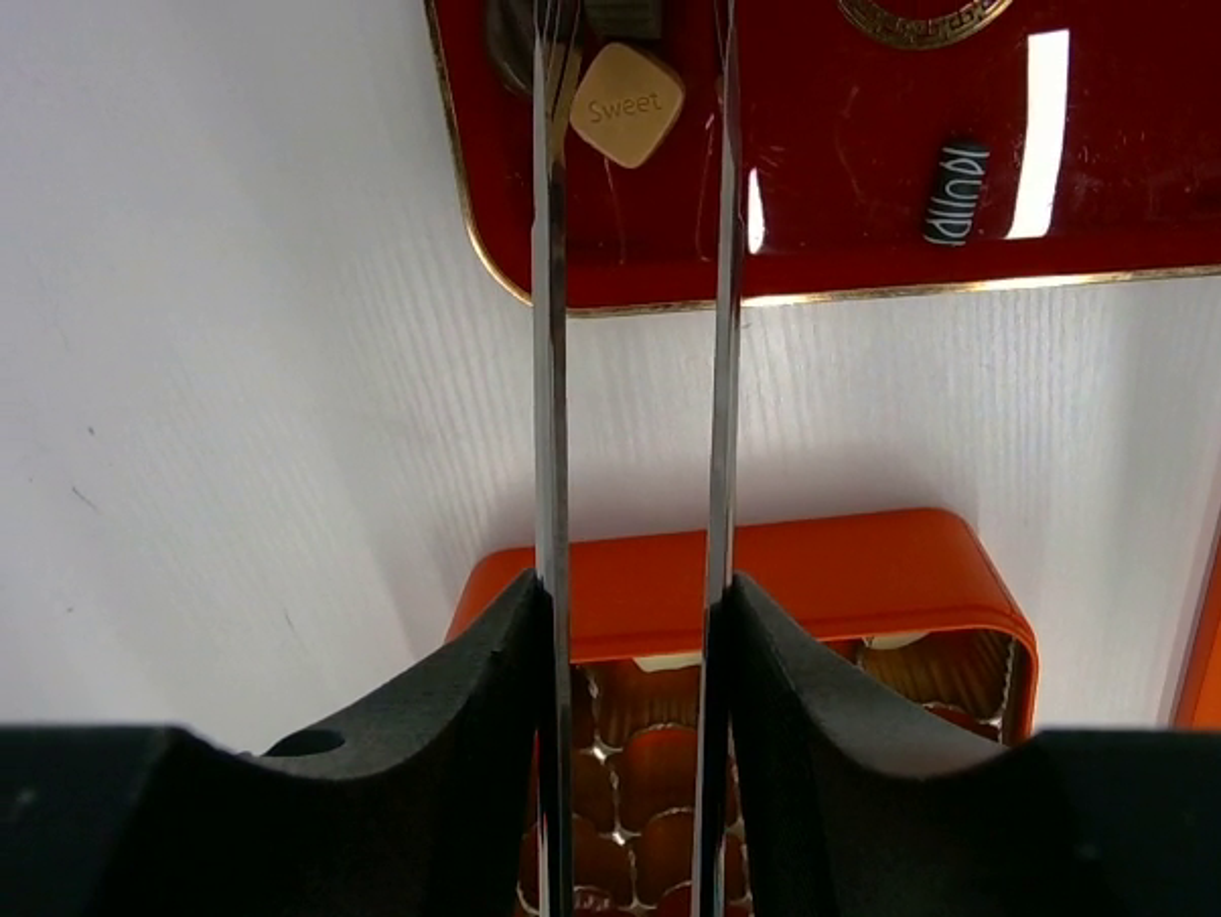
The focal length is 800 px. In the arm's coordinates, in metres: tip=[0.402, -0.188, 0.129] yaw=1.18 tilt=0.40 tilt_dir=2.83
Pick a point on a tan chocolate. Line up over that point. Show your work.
Tan chocolate: pixel (625, 106)
Spot straight below the gripper: (648, 385)
Offset right in the image: about -0.005 m
Offset up in the image: about 0.079 m
Image right, in the arm's axes = (cos(yaw), sin(yaw)) = (cos(1.18), sin(1.18)) = (0.381, 0.925)
Image up, in the arm's axes = (-sin(yaw), cos(yaw)) = (-0.925, 0.381)
Move = offset right * image right + offset up * image up = -0.005 * (0.381, 0.925) + 0.079 * (-0.925, 0.381) = (-0.075, 0.025) m
Target = tip + move = (0.402, -0.188) + (-0.075, 0.025) = (0.327, -0.163) m
Distance to move = sqrt((-0.075)^2 + 0.025^2) = 0.079 m
Lined up to begin with (within 0.02 m)? 0.079 >= 0.02, so no
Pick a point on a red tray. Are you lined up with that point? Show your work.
Red tray: pixel (1136, 224)
Spot straight below the gripper: (648, 385)
Offset right in the image: about 0.134 m
Offset up in the image: about 0.052 m
Image right, in the arm's axes = (cos(yaw), sin(yaw)) = (cos(1.18), sin(1.18)) = (0.381, 0.925)
Image up, in the arm's axes = (-sin(yaw), cos(yaw)) = (-0.925, 0.381)
Move = offset right * image right + offset up * image up = 0.134 * (0.381, 0.925) + 0.052 * (-0.925, 0.381) = (0.003, 0.144) m
Target = tip + move = (0.402, -0.188) + (0.003, 0.144) = (0.405, -0.044) m
Distance to move = sqrt(0.003^2 + 0.144^2) = 0.144 m
Lined up (within 0.02 m)? 0.144 >= 0.02, so no
